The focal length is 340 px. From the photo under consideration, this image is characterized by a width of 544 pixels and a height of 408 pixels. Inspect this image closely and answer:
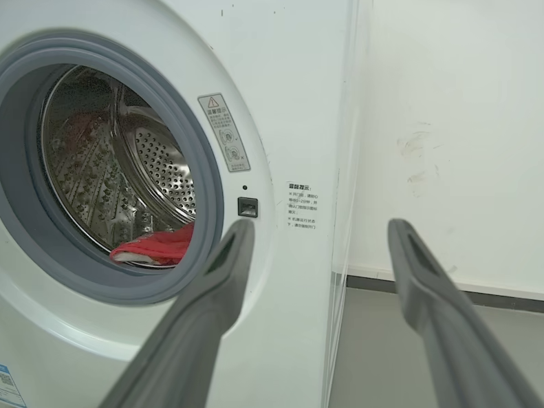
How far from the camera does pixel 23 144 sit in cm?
51.9

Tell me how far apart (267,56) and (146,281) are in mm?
349

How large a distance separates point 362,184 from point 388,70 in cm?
30.1

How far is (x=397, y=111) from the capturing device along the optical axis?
845 millimetres

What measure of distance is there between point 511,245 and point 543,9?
58.1 cm

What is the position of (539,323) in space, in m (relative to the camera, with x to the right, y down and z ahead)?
(0.746, 0.336, 0.846)

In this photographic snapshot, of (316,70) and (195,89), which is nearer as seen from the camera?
(316,70)

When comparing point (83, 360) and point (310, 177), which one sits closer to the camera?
point (310, 177)

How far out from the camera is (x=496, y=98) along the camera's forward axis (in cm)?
76.2

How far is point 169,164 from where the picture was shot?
0.84 meters

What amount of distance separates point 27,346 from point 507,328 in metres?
1.07

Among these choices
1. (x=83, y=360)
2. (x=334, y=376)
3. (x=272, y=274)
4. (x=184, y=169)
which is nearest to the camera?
(x=272, y=274)

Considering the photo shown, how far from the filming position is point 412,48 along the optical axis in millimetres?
788

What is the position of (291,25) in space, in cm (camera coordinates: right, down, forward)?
(1.7, -15.1, 28.8)

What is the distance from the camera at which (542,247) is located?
83.0cm

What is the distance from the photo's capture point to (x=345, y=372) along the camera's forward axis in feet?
2.44

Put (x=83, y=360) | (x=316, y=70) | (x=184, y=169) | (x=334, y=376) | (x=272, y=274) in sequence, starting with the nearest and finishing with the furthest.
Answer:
(x=316, y=70), (x=272, y=274), (x=83, y=360), (x=334, y=376), (x=184, y=169)

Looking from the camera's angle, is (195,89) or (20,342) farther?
(20,342)

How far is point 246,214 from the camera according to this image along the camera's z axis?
384mm

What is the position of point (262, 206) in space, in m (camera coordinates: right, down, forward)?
(-0.010, 0.003, 0.376)

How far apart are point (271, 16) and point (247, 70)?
0.05 m

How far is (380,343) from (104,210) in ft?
2.35

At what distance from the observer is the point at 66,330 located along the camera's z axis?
21.23 inches
